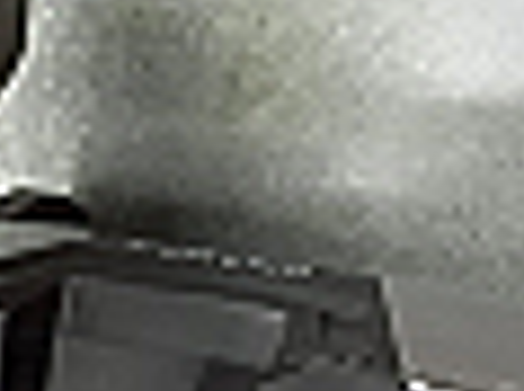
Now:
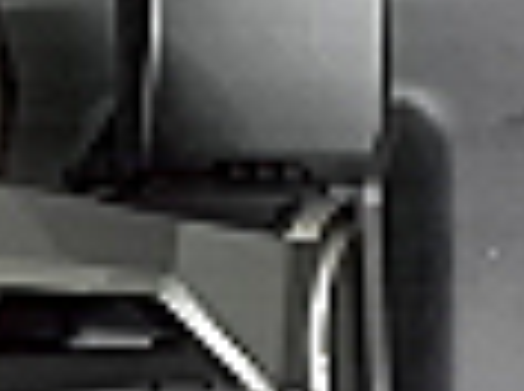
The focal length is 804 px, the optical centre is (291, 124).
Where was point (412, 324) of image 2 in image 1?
out of view
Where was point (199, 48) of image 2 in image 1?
out of view
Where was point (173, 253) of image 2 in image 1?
out of view
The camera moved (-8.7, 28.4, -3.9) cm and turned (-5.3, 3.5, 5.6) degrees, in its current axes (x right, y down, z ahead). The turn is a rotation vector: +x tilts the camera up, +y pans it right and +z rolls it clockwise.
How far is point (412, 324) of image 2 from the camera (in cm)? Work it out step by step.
Same point in image 1: out of view, so can't triangulate
Depth ≈ 42.6 cm
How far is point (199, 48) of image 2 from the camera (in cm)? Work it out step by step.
Same point in image 1: out of view, so can't triangulate
Depth ≈ 54.5 cm
